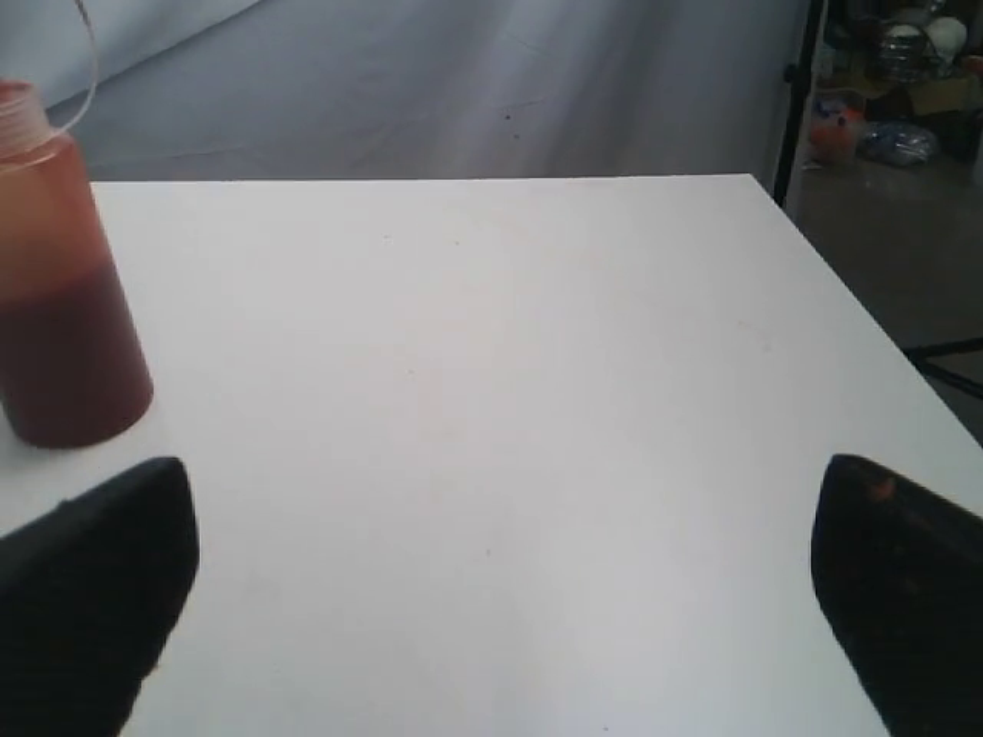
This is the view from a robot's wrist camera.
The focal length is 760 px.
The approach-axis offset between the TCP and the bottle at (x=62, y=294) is 0.24m.
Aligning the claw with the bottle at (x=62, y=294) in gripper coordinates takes 0.20m left and 0.03m down.
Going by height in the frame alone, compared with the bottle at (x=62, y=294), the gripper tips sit lower.
